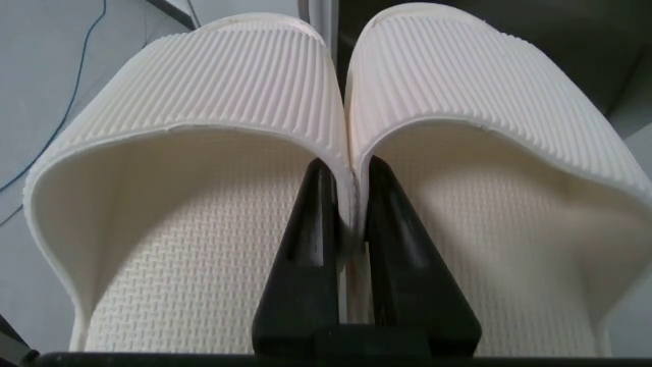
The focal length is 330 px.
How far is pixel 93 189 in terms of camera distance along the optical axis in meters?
0.162

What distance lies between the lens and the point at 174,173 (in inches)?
7.62

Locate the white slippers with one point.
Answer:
(204, 133)

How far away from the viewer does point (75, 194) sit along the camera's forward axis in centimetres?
15.8

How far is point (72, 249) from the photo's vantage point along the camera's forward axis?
0.518ft

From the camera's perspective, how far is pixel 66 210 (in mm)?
159

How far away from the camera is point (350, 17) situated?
479mm

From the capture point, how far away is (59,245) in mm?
154

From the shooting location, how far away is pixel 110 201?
0.175m
